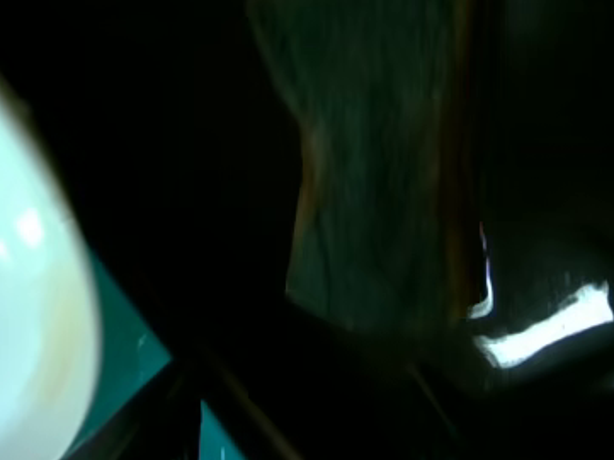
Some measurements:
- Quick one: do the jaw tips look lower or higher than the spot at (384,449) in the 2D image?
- The jaw tips are higher in the 2D image.
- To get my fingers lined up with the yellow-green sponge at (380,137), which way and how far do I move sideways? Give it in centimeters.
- It's 2.2 cm right.
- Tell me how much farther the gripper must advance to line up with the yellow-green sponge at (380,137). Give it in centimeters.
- I'd say 7.2 cm.
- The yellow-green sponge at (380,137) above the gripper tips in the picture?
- Yes.
